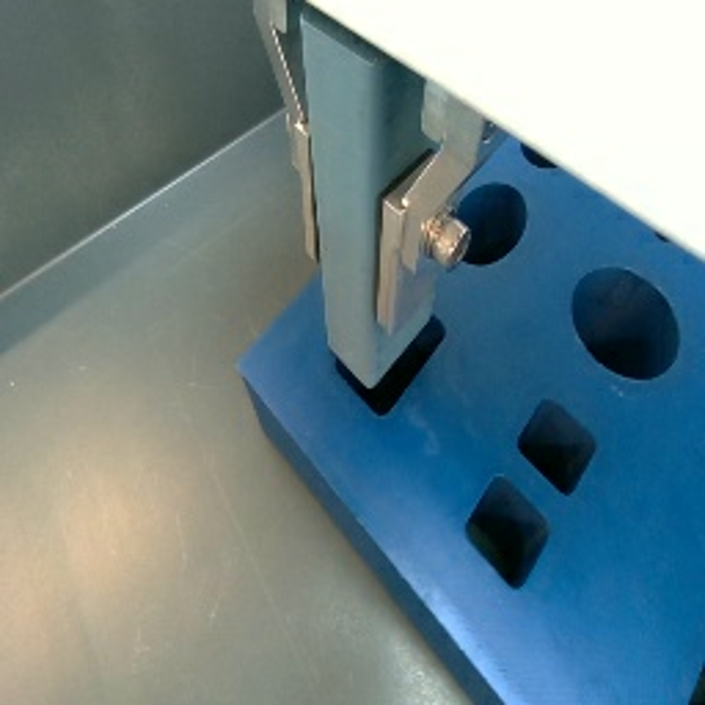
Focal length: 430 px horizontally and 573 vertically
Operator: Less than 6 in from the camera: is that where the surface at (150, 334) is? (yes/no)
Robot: No.
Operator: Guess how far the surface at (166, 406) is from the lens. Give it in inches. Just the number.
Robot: 9.1
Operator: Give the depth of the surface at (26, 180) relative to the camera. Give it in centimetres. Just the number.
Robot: 25.1
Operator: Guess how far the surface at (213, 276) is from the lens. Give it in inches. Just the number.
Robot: 10.4
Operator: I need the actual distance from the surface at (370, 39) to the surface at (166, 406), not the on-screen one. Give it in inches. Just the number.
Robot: 7.5
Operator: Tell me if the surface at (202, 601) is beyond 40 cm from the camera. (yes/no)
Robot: No.
